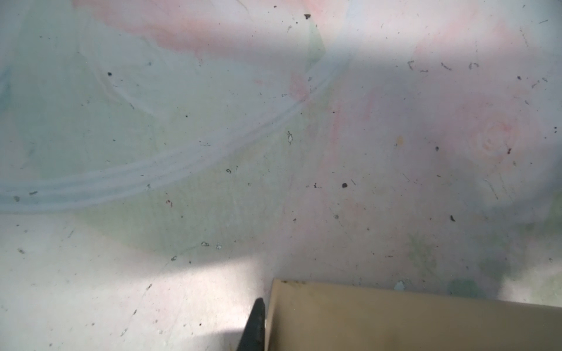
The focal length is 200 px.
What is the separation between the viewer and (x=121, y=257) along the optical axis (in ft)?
0.42

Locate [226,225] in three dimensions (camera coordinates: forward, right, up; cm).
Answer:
(13.6, -3.3, -2.2)

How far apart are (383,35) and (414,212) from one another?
129mm

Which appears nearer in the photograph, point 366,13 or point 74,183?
point 74,183

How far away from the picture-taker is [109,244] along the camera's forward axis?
0.416 feet

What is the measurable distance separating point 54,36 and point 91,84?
3.2cm

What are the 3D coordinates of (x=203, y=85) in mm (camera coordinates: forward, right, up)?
(132, -47, 67)

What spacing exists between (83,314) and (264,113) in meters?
0.17

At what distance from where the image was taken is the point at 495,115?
6.43 inches

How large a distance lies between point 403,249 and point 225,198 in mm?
141

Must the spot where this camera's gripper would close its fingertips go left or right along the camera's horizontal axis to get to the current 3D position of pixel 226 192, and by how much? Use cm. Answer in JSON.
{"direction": "left", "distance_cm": 3.2}

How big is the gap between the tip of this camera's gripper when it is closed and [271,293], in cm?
4.8

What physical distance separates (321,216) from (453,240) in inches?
4.48

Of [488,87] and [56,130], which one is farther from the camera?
[488,87]

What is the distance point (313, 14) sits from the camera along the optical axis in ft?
0.46

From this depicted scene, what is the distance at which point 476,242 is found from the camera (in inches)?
6.41

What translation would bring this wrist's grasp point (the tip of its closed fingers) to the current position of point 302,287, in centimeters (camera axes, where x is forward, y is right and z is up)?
(4.8, 2.2, -1.4)

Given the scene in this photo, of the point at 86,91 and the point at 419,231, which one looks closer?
the point at 86,91

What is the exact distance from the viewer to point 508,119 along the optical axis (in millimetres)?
165

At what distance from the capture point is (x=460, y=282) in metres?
0.16

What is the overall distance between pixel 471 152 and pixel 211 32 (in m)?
0.22

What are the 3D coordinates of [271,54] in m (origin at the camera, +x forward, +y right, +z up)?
(0.138, -0.002, 0.090)

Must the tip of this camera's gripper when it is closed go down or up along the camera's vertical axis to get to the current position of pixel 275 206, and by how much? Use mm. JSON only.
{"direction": "up", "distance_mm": 41}

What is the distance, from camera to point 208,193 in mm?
134

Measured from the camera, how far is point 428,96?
15.5 cm
